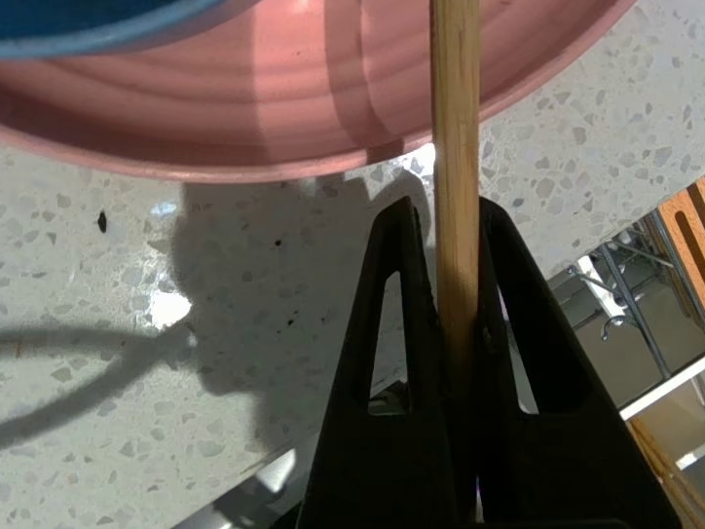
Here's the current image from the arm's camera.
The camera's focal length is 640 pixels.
Query: How far off is the pink plate seen at x=372, y=88 from whoever took this picture?
a: 0.039 metres b: 0.136 metres c: 0.254 metres d: 0.073 metres
Result: b: 0.136 metres
Query: How far off is point x=39, y=293 from whoever took this picture?
a: 0.146 metres b: 0.238 metres c: 0.089 metres d: 0.055 metres
Result: a: 0.146 metres
Query: How far off is point x=315, y=26 from whoever took this picture?
a: 0.266 metres b: 0.136 metres
Result: b: 0.136 metres
Query: How far off is point x=142, y=296 from whoever took this picture?
a: 0.148 metres b: 0.018 metres c: 0.036 metres d: 0.073 metres
Result: a: 0.148 metres
Query: How far off is point x=38, y=422 from whoever took this picture?
a: 0.150 metres b: 0.356 metres c: 0.547 metres d: 0.231 metres
Result: a: 0.150 metres
Query: How far off is point x=644, y=494 from whoever took this picture?
a: 0.158 metres b: 0.074 metres
Result: b: 0.074 metres
Query: Measure the pink plate seen at x=372, y=88 to point x=142, y=296, straight line.
a: 0.128 metres b: 0.070 metres c: 0.233 metres
Result: b: 0.070 metres
Query: Guess how far point x=85, y=145 is from the lens.
a: 0.068 metres b: 0.040 metres c: 0.194 metres d: 0.114 metres
Result: d: 0.114 metres
